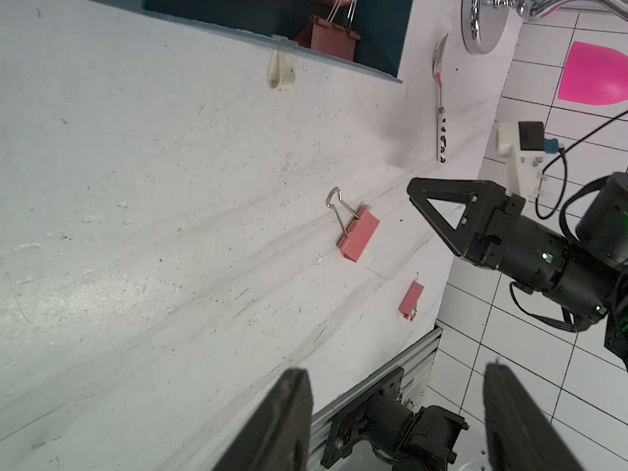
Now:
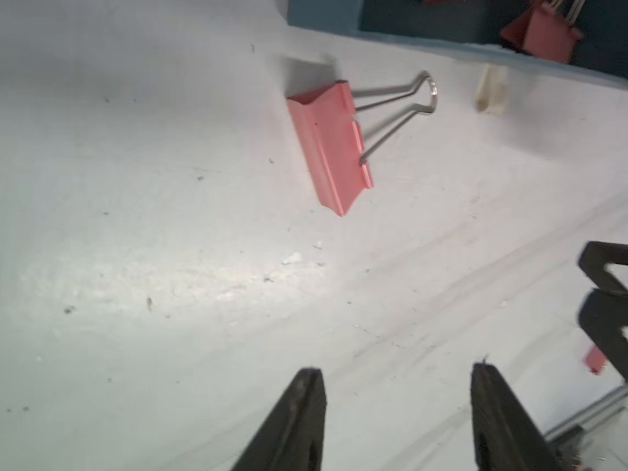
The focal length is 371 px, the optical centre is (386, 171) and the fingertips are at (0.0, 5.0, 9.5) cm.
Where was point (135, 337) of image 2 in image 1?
out of view
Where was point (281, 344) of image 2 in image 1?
[84, 303]
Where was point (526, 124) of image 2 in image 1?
[324, 105]
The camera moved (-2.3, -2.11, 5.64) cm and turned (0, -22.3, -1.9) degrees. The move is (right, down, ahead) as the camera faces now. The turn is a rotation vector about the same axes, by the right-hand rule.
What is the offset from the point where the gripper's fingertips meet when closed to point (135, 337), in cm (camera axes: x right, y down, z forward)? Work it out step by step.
In image 1: out of view, so can't triangulate
Depth by eye: about 14.8 cm
Right of the camera: about -10.0 cm
Down from the camera: about 6.2 cm
From the fingertips = (right, down, depth) - fingertips = (-10.0, 6.2, 14.8) - (0.0, 5.0, 9.5) = (-10.0, 1.2, 5.3) cm
Would the fingertips close on that exact spot? no
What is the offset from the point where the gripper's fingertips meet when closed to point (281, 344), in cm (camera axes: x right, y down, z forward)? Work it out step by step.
In image 1: (84, 303)
Lens distortion: small
Without the rotation = (84, 303) rotated by (0, 22.3, 1.9) degrees = (271, 272)
Parallax in y = 272 - 344 = -72 px
Pixels from centre = 272 - 171 = 101 px
Depth = (focal length * move down - pixels from centre * move ahead) / parallax = (371 * (-2.11) - 101 * 5.64) / (-72) = (-782.81 - 569.64) / (-72) = -1352.45 / (-72) = 18.8 cm
Right of the camera: about -5.4 cm
Down from the camera: about 8.2 cm
From the fingertips = (right, down, depth) - fingertips = (-5.4, 8.2, 18.8) - (0.0, 5.0, 9.5) = (-5.4, 3.2, 9.3) cm
Would the fingertips close on that exact spot? no
